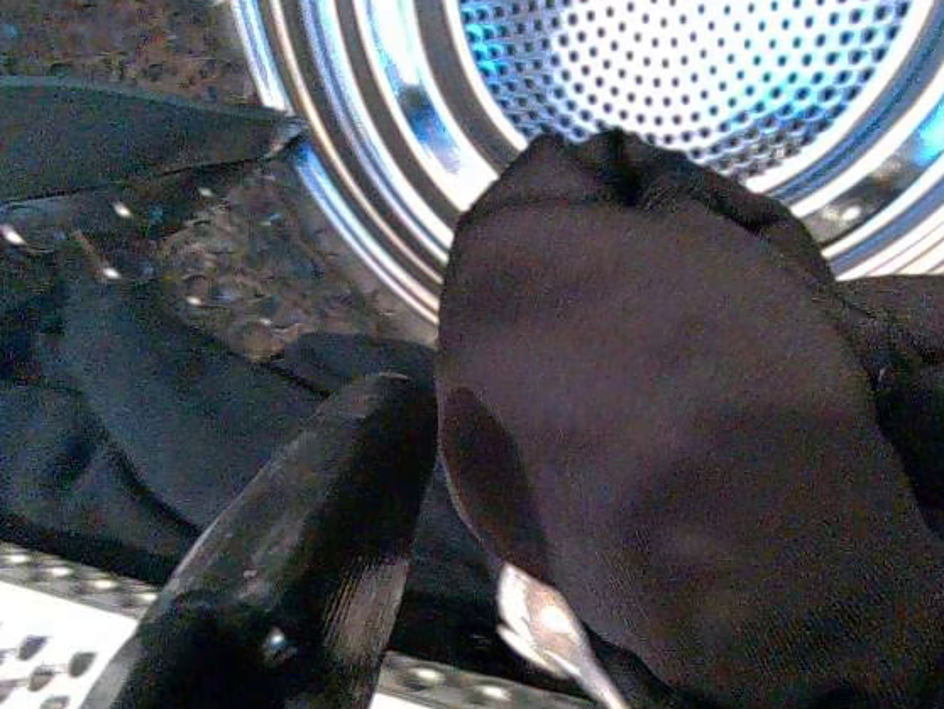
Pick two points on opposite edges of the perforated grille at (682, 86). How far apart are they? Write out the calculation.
Real span ≈ 27.6 cm
Opposite edges: (488, 86), (863, 86)
Span in pixels = 863 − 488 = 375 px
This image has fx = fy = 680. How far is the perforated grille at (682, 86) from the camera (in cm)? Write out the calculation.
Depth = focal length × real span ÷ span in pixels = 680 × 27.6 ÷ 375 = 50.0 cm
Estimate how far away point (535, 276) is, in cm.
9.8
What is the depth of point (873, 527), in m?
0.08
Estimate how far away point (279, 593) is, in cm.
5.8
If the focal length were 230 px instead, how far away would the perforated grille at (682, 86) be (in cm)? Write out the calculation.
Depth = focal length × real span ÷ span in pixels = 230 × 27.6 ÷ 375 = 16.9 cm
